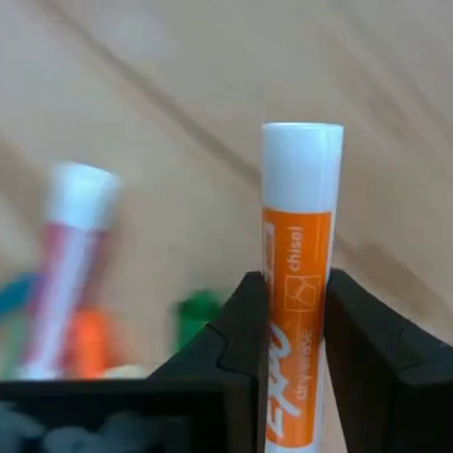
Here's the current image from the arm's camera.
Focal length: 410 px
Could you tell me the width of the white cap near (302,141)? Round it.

The white cap near (302,141) measures 2 cm across.

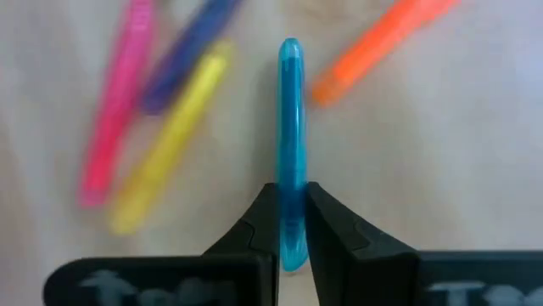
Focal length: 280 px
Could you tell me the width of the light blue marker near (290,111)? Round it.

The light blue marker near (290,111) measures 1 cm across.

